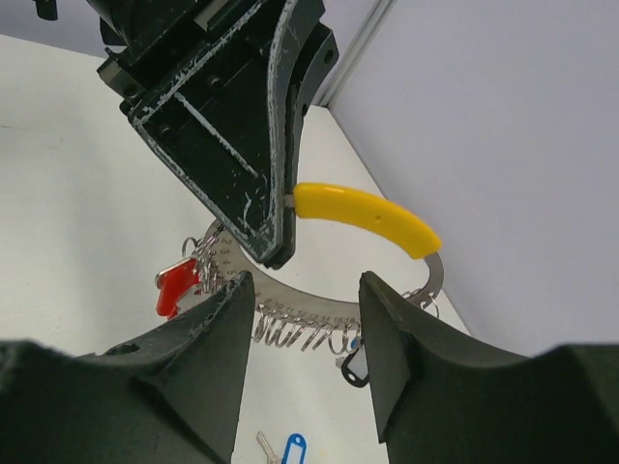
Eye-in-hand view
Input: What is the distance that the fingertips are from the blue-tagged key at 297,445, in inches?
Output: 12.5
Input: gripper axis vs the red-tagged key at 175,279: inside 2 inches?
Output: no
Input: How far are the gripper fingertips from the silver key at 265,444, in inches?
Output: 12.1
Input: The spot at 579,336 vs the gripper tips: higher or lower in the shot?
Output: lower
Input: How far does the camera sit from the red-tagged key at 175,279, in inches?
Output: 7.5
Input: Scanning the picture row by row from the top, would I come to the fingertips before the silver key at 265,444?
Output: yes
